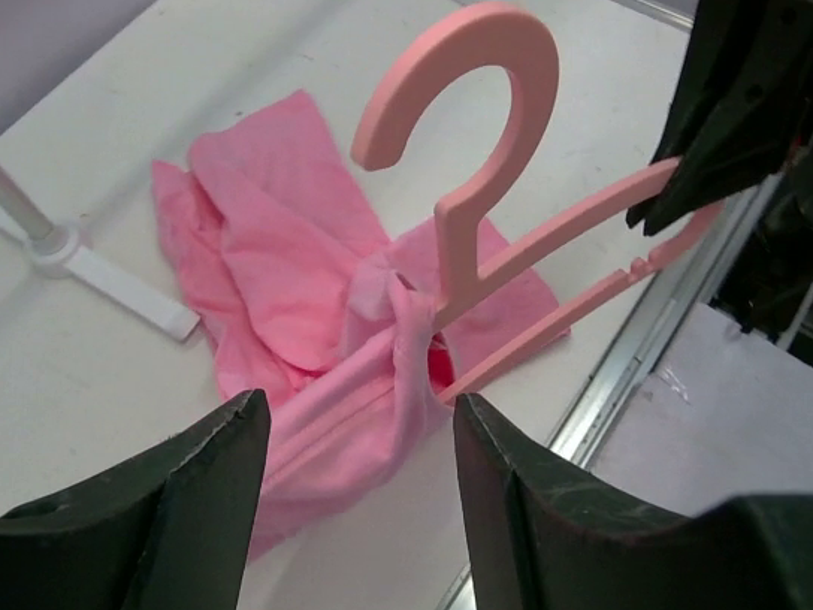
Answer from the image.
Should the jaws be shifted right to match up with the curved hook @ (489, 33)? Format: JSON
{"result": true}

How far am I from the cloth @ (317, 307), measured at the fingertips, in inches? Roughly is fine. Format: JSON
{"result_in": 16}

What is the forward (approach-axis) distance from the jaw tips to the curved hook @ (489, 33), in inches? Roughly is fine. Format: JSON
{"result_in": 4}

